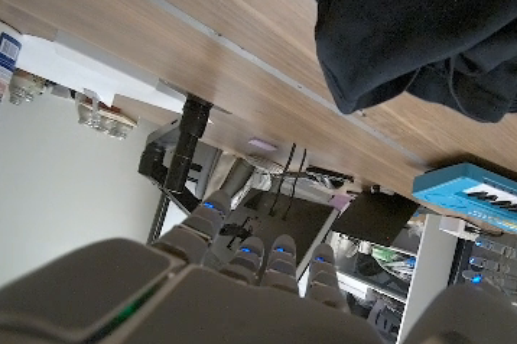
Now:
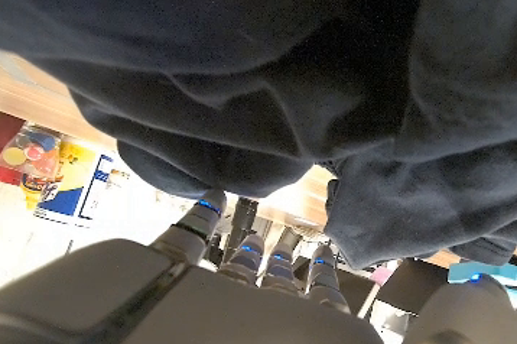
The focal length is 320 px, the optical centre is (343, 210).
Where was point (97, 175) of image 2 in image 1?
out of view
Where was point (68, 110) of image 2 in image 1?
out of view
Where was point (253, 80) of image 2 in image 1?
out of view
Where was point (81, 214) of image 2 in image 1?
out of view
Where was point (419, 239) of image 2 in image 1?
[438, 30]
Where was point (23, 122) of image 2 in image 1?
out of view
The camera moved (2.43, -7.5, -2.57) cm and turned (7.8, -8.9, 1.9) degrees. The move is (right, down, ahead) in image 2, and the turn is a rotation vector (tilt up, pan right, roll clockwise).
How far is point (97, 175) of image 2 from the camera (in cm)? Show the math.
Match in image 1: out of view, so can't triangulate
Depth ≈ 74.2 cm
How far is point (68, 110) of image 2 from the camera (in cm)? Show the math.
Match in image 1: out of view, so can't triangulate
Depth ≈ 36.5 cm
